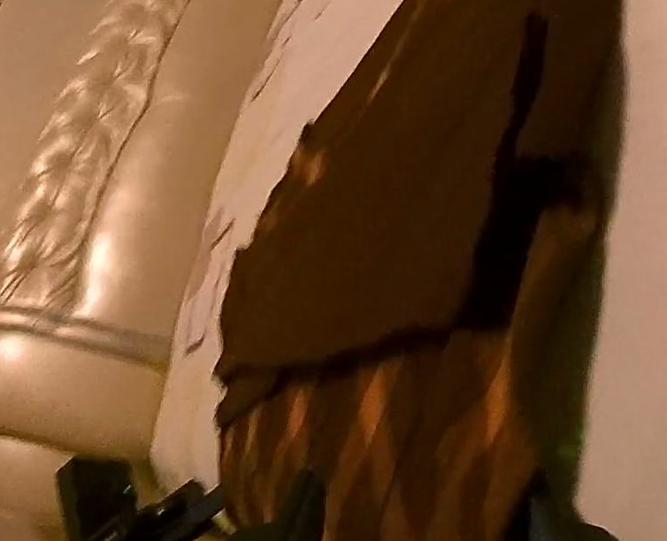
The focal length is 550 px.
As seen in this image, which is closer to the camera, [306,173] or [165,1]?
[306,173]

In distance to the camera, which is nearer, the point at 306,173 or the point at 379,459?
the point at 379,459

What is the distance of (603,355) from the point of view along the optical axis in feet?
0.356

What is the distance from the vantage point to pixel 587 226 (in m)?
0.127

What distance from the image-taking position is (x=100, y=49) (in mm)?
1425

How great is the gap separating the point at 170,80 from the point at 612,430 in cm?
148.5

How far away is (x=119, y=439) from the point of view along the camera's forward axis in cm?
108.4

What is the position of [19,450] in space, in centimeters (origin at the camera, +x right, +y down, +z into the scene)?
(-75.0, 38.0, 107.2)

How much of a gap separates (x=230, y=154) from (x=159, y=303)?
36.6 cm

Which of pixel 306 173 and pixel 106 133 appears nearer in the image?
pixel 306 173

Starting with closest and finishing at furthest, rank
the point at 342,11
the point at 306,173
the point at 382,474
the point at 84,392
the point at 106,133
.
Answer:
the point at 382,474, the point at 306,173, the point at 342,11, the point at 84,392, the point at 106,133

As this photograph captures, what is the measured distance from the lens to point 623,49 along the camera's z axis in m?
0.132

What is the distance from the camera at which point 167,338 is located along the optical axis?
3.795 feet

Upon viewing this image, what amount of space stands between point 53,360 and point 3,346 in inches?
5.77

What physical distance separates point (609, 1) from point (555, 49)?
2.9cm

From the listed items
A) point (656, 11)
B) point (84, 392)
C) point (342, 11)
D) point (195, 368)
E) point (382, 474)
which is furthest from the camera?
point (84, 392)

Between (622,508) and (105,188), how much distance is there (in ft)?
4.448

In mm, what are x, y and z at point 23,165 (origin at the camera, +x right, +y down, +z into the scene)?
(-886, -321, 1353)

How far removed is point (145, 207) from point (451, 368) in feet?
3.978

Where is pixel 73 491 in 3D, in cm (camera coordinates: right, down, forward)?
(-23.3, 17.9, 40.7)

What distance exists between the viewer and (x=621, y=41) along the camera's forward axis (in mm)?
134

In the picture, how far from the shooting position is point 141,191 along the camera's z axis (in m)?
1.265

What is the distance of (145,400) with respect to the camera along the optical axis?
1103mm
